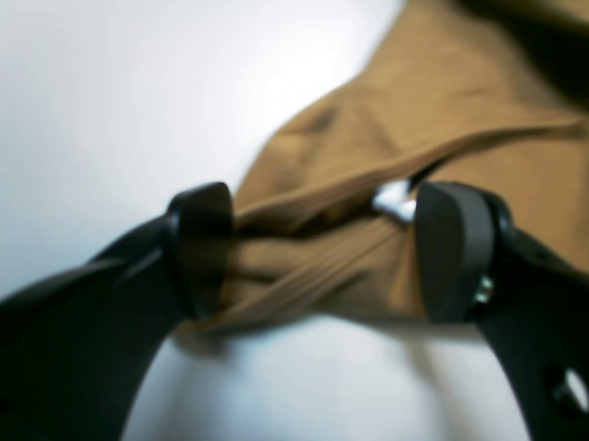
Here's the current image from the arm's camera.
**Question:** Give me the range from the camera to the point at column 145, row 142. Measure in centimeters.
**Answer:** About 17.7 cm.

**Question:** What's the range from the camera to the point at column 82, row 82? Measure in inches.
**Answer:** Looks like 7.2 in.

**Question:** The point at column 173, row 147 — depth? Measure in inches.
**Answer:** I'd say 6.9 in.

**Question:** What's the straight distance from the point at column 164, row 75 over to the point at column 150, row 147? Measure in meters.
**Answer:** Somewhere around 0.039 m.

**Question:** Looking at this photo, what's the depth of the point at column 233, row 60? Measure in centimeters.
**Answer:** Maybe 17.9 cm.

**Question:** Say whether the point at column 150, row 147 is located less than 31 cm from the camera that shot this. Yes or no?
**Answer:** yes

